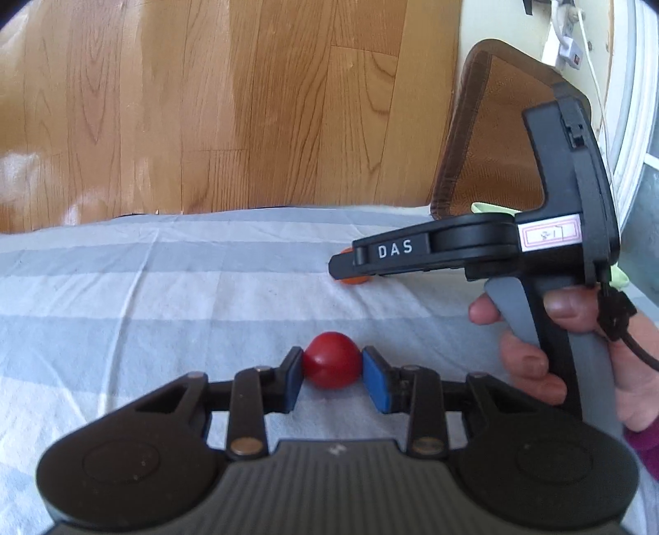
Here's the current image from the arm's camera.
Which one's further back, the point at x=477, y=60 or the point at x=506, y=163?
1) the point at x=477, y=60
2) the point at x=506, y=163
2
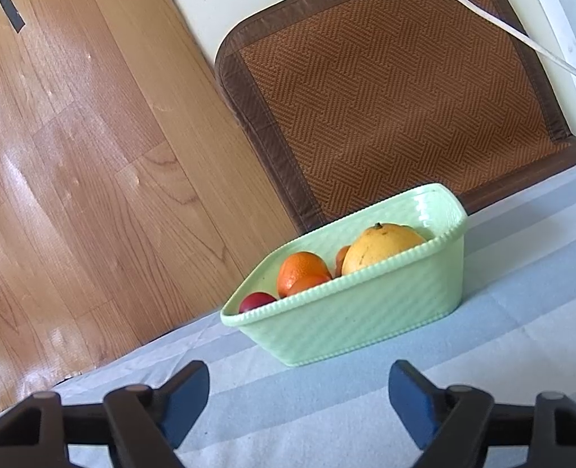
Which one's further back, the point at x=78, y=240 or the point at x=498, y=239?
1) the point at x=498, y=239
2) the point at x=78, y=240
2
